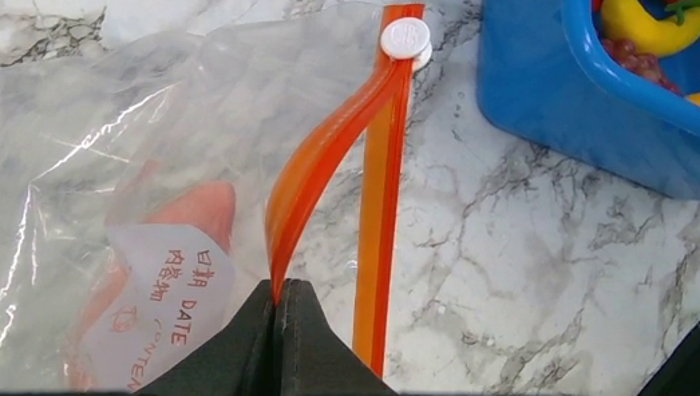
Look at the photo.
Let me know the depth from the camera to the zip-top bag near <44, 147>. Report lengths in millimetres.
302
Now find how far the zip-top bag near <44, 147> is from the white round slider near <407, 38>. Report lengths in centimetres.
22.2
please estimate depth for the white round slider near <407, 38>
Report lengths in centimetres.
17.6
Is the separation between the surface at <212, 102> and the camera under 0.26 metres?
Nope
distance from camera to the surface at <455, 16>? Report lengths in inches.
18.8
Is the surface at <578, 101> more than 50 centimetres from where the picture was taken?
Nope
